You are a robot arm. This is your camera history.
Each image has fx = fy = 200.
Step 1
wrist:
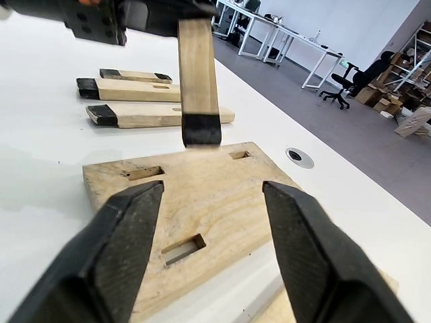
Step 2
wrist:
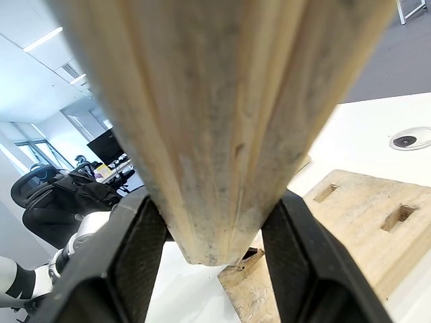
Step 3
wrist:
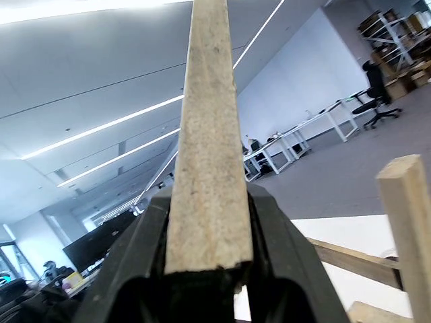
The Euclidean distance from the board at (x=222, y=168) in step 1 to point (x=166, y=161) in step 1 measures 6.7 centimeters.
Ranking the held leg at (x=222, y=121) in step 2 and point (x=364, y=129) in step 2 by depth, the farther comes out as point (x=364, y=129) in step 2.
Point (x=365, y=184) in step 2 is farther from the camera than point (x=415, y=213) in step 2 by 6.0 centimeters.
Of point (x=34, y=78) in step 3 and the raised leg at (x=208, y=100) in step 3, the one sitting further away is point (x=34, y=78) in step 3.
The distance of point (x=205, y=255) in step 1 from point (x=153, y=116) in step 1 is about 20.6 centimeters.
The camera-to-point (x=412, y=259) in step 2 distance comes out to 17.9 centimeters.
